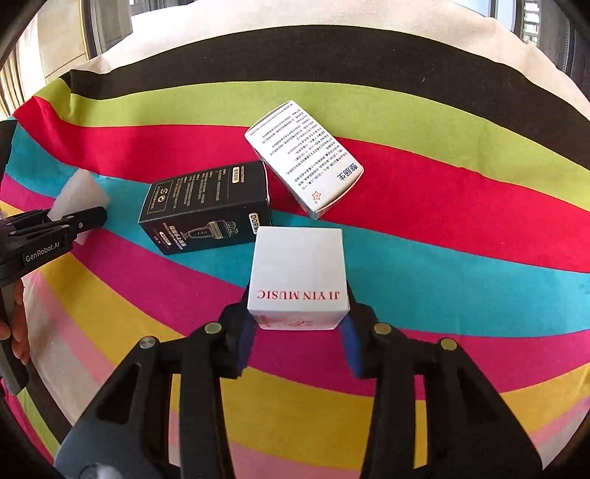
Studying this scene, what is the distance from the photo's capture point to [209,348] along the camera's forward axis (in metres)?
0.063

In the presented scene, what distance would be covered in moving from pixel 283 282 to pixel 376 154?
0.406 feet

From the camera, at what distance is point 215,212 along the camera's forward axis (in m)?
0.129

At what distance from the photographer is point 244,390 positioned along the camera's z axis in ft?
0.317

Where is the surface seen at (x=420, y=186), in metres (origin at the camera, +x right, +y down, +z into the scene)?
(0.092, -0.033, 0.154)

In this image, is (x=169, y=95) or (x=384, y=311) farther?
(x=169, y=95)

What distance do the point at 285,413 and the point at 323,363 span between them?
0.035m

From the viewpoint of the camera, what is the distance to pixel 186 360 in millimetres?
56

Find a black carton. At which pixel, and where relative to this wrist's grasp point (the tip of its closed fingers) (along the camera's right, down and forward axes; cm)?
(208, 206), offset (-5.5, -5.1, -0.1)

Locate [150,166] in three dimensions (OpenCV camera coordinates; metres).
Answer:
(-0.165, -0.070, 0.207)

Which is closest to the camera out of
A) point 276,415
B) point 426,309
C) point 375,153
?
point 276,415

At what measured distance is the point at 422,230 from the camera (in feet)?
0.506

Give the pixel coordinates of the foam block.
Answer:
(79, 196)

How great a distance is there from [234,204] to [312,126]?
71 millimetres

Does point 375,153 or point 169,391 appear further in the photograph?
point 375,153

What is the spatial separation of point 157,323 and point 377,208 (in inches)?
6.83

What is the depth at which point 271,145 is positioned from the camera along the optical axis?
14.1cm

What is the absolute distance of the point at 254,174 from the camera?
142 millimetres

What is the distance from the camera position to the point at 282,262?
9.3 cm
